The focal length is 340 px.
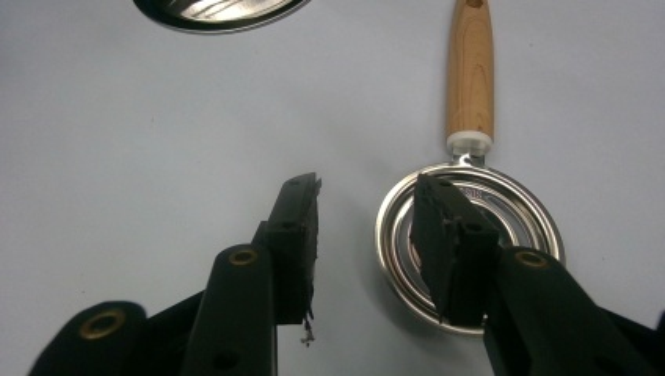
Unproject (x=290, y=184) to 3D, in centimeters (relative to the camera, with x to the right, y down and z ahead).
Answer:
(-1.2, -0.1, 10.2)

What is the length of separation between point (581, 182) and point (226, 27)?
8.58 inches

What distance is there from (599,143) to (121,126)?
0.253 m

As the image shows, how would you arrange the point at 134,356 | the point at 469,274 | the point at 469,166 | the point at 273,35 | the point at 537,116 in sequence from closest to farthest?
the point at 134,356 → the point at 469,274 → the point at 469,166 → the point at 537,116 → the point at 273,35

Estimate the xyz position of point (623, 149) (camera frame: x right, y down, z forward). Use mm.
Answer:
(145, -19, 167)

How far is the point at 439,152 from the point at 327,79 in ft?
0.251

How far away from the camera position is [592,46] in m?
0.197

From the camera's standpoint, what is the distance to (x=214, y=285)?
6.3 cm

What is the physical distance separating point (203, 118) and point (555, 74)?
198 millimetres

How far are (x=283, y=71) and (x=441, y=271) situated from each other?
158 millimetres

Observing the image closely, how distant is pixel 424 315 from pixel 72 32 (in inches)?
10.78

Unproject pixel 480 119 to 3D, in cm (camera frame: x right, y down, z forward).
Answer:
(6.8, -3.1, 15.5)

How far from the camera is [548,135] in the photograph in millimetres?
172

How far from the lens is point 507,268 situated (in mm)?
68

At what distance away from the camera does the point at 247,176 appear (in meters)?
0.172

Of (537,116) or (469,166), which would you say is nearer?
(469,166)

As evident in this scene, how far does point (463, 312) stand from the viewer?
0.078 metres

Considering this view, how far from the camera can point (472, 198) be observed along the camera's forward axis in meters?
0.150

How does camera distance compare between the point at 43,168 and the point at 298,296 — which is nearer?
the point at 298,296

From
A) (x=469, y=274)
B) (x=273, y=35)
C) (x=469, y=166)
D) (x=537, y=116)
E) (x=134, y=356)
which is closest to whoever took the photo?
(x=134, y=356)

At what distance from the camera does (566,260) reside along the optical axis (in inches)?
5.75

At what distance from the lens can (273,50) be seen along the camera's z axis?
0.207m
